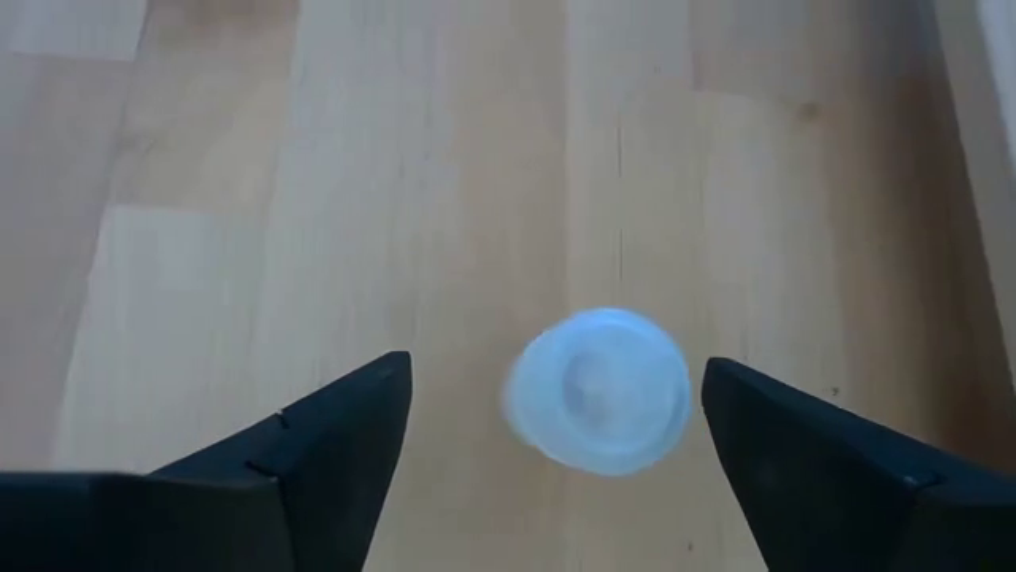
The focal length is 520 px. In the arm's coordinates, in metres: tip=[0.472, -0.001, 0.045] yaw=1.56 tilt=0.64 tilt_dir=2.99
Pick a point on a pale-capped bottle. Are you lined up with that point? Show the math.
Pale-capped bottle: pixel (599, 391)
Where the gripper would land if lowered straight down: (560, 380)
Gap right in the picture ≈ 0.005 m
Gap up in the picture ≈ -0.003 m
Picture right, in the arm's axes = (cos(yaw), sin(yaw)) = (cos(1.56), sin(1.56)) = (0.011, 1.000)
Picture up, in the arm's axes = (-sin(yaw), cos(yaw)) = (-1.000, 0.011)
Move = gap right * picture right + gap up * picture up = 0.005 * (0.011, 1.000) + (-0.003) * (-1.000, 0.011) = (0.003, 0.005) m
Goal = tip + move = (0.472, -0.001) + (0.003, 0.005) = (0.475, 0.004) m
Distance to move = sqrt(0.003^2 + 0.005^2) = 0.006 m
Lined up (within 0.02 m)? 0.006 < 0.02, so yes
